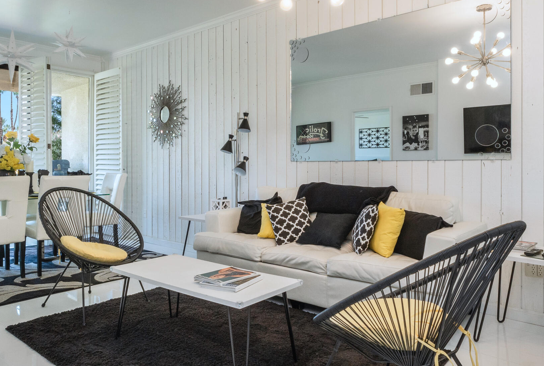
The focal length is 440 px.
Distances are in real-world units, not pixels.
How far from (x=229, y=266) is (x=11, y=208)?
2.25m

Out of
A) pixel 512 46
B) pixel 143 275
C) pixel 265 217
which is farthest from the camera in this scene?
pixel 265 217

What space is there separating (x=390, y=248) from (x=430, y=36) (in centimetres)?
158

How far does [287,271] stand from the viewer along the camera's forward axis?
3174mm

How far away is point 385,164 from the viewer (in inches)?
141

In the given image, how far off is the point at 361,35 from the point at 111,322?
9.41 feet

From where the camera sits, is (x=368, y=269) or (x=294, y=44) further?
(x=294, y=44)

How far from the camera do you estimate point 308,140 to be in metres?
4.01

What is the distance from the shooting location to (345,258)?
293 centimetres

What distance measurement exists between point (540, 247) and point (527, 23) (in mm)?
1431

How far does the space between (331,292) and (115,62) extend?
4.89m

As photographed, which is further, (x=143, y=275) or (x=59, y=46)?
(x=59, y=46)

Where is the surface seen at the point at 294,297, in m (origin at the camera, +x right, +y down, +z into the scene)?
(0.15, 0.81, 3.17)

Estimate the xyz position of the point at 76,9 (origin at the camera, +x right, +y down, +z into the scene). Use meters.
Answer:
(-2.05, -1.81, 4.53)

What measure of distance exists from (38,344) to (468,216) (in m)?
2.88

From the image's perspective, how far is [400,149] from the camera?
3.48 meters

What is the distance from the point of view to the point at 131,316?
2.97 metres

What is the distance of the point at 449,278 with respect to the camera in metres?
1.53

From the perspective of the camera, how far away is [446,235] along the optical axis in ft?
8.72

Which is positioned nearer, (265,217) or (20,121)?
(265,217)

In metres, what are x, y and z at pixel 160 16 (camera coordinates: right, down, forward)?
(-1.22, -1.81, 4.74)

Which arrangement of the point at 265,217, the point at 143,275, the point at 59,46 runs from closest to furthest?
the point at 143,275
the point at 265,217
the point at 59,46

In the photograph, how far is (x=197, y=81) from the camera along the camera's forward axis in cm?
499
